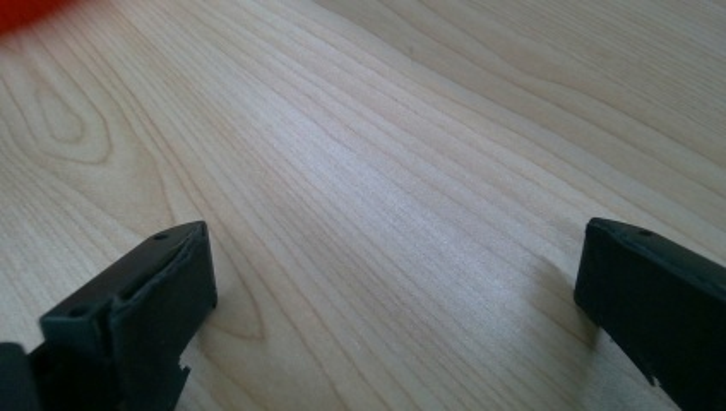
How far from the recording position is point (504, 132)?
0.393 feet

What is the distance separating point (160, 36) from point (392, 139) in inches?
3.94

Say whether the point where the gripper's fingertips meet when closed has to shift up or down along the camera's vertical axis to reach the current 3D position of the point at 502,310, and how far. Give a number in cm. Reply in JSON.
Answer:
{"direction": "down", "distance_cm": 2.1}

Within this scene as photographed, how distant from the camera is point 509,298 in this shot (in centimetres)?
9.8

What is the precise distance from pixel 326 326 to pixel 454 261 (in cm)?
3.9

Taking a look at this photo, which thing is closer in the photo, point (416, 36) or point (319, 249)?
point (319, 249)

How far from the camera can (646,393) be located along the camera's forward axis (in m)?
0.088

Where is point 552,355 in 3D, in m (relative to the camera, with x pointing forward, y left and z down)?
(0.092, -0.047, 0.037)

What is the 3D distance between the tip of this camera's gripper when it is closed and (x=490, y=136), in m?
0.044

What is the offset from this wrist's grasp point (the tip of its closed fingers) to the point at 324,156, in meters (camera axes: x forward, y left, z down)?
(0.005, 0.021, -0.022)

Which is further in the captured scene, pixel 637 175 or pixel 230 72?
pixel 230 72

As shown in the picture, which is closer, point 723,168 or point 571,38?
point 723,168

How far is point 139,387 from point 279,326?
4.0cm

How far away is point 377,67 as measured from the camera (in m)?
0.133

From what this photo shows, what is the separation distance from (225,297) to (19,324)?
0.053m

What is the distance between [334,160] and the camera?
11.6 centimetres

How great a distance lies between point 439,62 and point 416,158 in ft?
0.138

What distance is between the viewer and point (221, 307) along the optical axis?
9.8 cm

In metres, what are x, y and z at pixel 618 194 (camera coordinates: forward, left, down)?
(0.110, -0.076, -0.003)

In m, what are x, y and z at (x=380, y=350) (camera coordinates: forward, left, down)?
(0.093, -0.005, 0.036)

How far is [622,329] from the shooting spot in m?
0.072

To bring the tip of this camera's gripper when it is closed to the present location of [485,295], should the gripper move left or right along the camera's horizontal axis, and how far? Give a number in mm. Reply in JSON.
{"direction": "right", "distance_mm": 24}

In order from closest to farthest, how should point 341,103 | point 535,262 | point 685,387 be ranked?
1. point 685,387
2. point 535,262
3. point 341,103

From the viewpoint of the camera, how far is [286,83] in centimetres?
13.0

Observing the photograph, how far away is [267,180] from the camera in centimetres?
11.4

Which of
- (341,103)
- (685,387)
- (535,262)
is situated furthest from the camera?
(341,103)
